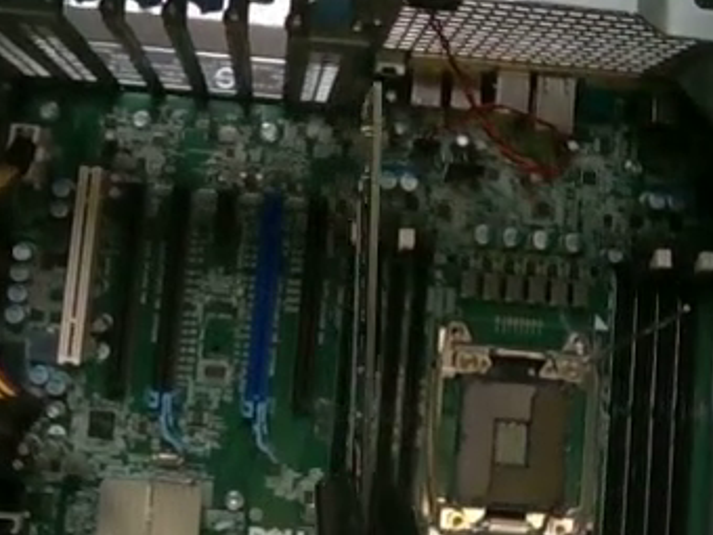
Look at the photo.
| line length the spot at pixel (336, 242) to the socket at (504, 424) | 112 millimetres |
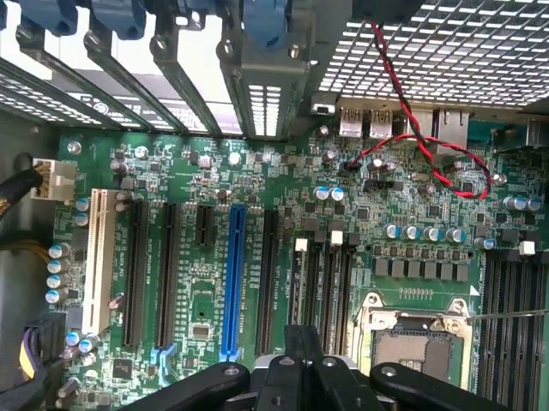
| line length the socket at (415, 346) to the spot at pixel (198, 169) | 179 millimetres |
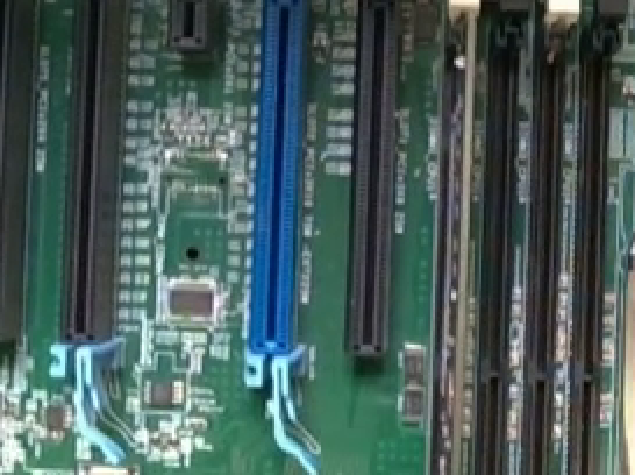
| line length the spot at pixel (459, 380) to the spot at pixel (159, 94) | 93 millimetres |
